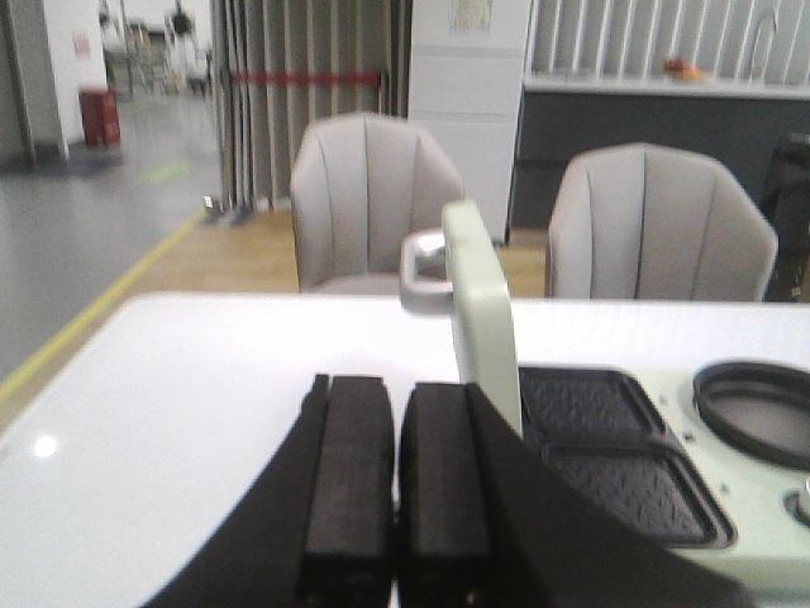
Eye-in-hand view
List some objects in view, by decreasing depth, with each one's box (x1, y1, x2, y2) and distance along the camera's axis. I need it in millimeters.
1. beige upholstered chair: [291, 114, 463, 294]; 1776 mm
2. beige upholstered chair: [547, 144, 777, 301]; 1426 mm

